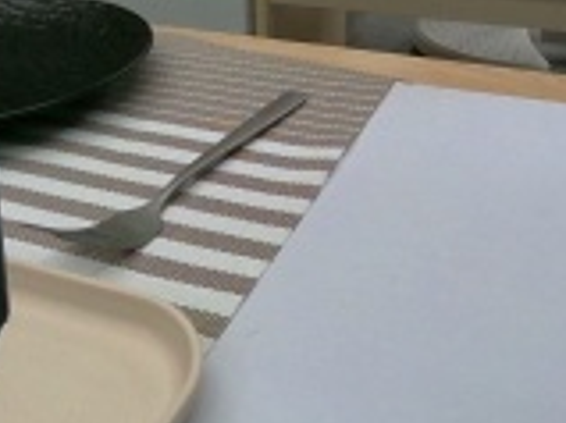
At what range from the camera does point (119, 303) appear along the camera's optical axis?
0.812 feet

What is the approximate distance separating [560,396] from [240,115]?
217mm

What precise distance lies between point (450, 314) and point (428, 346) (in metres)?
0.018

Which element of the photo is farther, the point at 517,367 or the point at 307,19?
the point at 307,19

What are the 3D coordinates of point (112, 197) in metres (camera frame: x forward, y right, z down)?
(0.322, -0.072, -0.006)

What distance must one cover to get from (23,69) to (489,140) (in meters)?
0.256

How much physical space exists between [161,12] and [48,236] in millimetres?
1392

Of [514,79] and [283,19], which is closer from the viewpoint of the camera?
[514,79]

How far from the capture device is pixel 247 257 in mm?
286

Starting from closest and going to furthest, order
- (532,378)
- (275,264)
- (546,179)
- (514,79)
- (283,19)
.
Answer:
(532,378) < (275,264) < (546,179) < (514,79) < (283,19)

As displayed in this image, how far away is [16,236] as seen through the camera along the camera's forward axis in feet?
0.979

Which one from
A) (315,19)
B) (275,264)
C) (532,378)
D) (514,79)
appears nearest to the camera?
(532,378)

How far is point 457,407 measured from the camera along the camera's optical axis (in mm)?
226

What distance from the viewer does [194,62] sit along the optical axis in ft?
1.499

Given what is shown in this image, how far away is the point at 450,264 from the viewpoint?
0.926ft

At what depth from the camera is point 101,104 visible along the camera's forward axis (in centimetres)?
40.5

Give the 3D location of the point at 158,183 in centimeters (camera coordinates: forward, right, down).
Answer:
(33.4, -5.4, -1.3)

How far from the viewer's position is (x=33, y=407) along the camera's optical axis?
0.221 metres

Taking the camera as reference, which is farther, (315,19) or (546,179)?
(315,19)

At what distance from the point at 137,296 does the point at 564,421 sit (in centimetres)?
12.9

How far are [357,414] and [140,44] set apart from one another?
26.5cm

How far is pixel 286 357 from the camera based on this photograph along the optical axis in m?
0.242

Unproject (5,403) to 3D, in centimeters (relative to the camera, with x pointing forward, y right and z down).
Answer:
(22.2, -7.9, 5.4)
